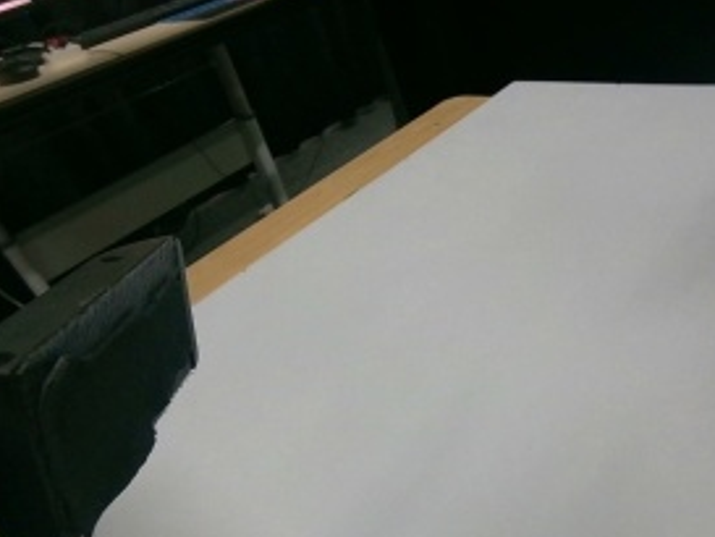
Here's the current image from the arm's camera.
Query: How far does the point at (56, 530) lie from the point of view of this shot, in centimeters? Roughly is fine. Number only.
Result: 7
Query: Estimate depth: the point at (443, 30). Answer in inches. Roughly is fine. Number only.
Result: 55
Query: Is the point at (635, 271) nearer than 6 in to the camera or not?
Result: No
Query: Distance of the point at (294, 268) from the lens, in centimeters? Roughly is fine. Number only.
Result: 45
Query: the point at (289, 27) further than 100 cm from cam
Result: Yes
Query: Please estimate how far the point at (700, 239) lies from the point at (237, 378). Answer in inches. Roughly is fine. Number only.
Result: 12
